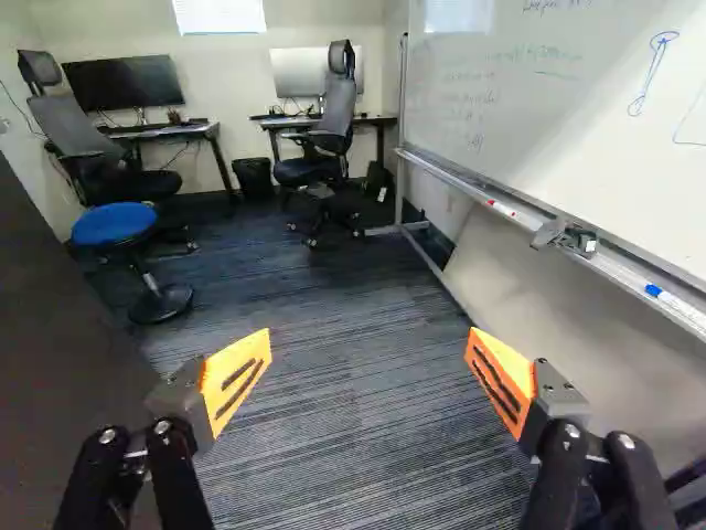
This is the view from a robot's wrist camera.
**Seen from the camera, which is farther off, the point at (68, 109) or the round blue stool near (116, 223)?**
the point at (68, 109)

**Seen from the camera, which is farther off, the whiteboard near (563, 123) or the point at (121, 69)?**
the point at (121, 69)

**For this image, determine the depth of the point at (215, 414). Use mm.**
125 mm

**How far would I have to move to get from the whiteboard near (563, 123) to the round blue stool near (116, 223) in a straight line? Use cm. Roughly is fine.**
167 cm

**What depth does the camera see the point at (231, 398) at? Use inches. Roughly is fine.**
6 in

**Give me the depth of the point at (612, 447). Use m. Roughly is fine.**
0.10 m

